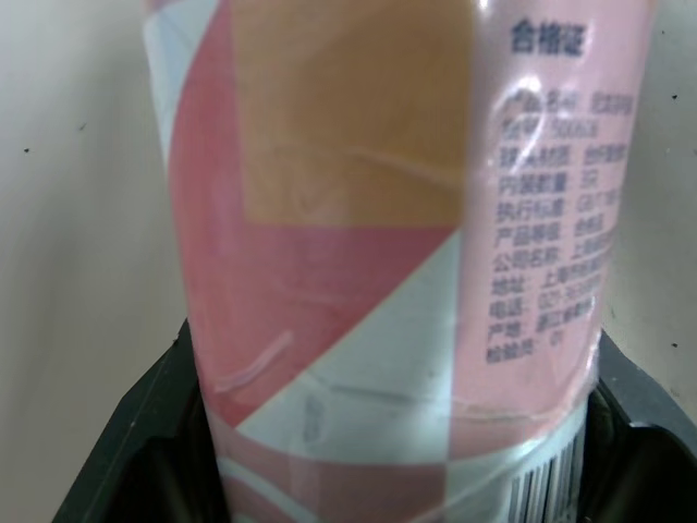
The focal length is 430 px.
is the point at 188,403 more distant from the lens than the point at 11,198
No.

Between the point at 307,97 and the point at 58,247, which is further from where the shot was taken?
The point at 58,247.

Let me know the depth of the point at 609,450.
Approx. 6.1 cm.

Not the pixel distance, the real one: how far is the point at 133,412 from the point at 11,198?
Approx. 11.7 cm.

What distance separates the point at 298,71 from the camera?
Approx. 4.9 cm.

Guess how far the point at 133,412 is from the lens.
Approx. 6.3 cm.

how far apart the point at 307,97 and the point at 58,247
Approx. 11.7 cm.

